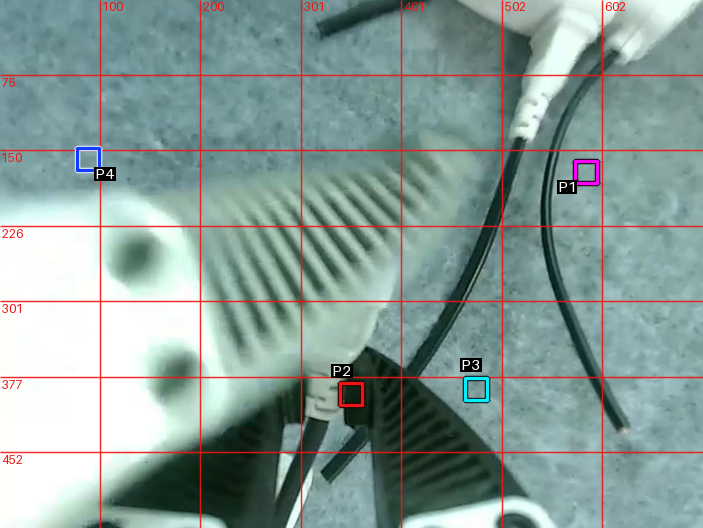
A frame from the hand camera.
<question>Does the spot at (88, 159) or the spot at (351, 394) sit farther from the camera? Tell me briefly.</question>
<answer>The spot at (88, 159), I'd say.</answer>
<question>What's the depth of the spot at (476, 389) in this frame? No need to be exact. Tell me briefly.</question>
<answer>The camera is 173 mm from the spot at (476, 389).</answer>
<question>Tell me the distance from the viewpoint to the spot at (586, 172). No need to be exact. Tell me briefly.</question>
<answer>174 mm.</answer>
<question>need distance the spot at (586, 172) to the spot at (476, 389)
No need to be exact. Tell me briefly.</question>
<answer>83 mm or so.</answer>
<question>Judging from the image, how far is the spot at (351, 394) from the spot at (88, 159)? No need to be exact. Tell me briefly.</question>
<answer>127 mm</answer>
